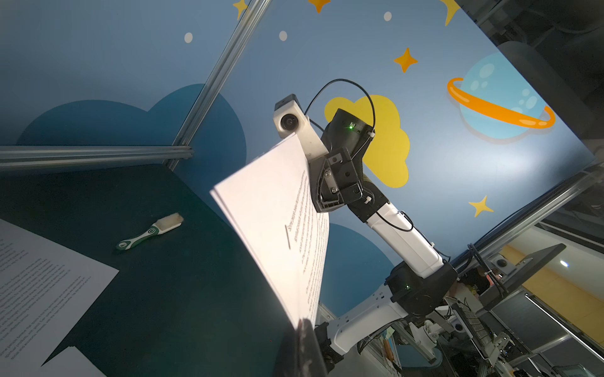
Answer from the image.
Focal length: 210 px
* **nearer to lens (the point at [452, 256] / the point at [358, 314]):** The point at [358, 314]
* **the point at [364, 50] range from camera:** 630 millimeters
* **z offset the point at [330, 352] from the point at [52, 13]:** 195 millimeters
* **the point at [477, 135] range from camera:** 639 millimeters
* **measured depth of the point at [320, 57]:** 650 millimeters
